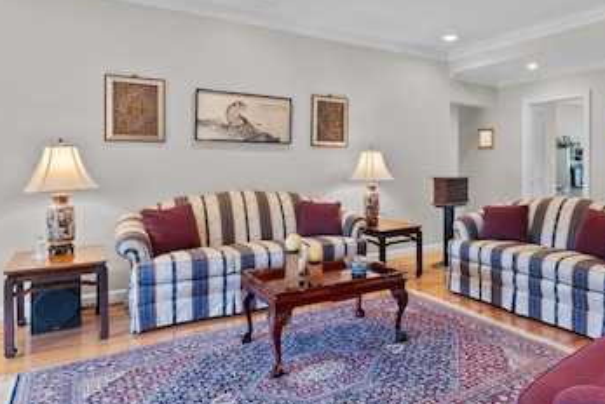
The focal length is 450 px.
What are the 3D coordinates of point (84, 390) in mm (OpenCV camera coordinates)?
(-1063, 944, 2638)

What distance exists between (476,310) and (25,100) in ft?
12.5

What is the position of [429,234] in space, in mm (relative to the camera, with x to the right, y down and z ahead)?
(1684, 407, 5669)

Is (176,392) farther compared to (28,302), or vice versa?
(28,302)

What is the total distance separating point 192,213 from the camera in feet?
13.1

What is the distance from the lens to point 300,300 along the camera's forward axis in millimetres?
2621

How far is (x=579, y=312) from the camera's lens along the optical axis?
9.31ft

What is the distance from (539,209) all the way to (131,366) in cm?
323

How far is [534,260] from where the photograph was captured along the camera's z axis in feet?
10.2

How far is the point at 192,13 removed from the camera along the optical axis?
4.18m

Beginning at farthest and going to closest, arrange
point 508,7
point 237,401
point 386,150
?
point 386,150 → point 508,7 → point 237,401

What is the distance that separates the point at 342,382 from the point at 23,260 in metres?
2.31

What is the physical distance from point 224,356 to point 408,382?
1132 millimetres

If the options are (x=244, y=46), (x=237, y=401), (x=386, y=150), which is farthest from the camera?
(x=386, y=150)

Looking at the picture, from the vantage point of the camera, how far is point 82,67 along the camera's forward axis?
3.90m

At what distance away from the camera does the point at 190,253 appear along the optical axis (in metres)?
3.64

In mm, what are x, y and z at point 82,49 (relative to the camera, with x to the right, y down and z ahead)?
(-1708, -1249, 3883)

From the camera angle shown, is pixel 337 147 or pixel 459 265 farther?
pixel 337 147

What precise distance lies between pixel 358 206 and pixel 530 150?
8.89 ft

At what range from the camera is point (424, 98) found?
5.40 meters

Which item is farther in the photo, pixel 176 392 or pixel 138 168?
pixel 138 168

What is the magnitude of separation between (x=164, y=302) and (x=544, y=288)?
2705 mm

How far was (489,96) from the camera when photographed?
6.06m
